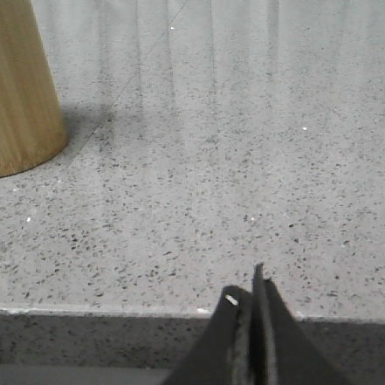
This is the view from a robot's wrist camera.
(1) Please say if the bamboo cylinder at (5, 88) is on the left or right of the tool.
Solution: Left
(2) What's the approach-axis offset to the bamboo cylinder at (5, 88) from the fingertips, in mm?
Solution: Roughly 142 millimeters
